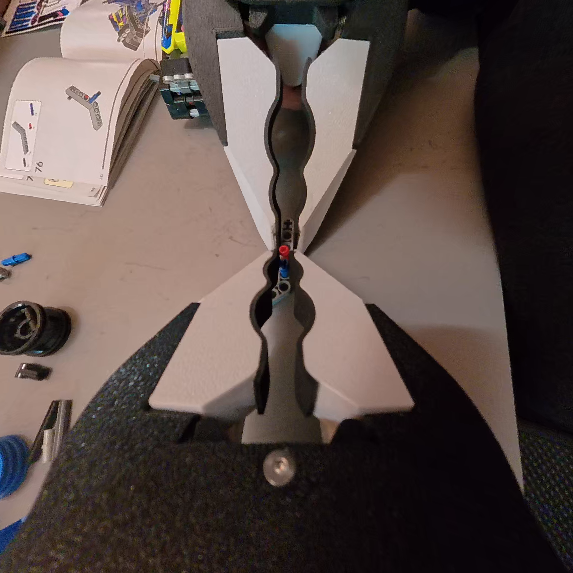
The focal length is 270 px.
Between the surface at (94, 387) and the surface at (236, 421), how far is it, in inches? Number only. 5
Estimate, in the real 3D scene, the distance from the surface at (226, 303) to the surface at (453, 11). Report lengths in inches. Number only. 11
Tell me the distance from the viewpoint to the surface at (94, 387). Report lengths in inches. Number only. 6
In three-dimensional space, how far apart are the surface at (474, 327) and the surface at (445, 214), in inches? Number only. 3
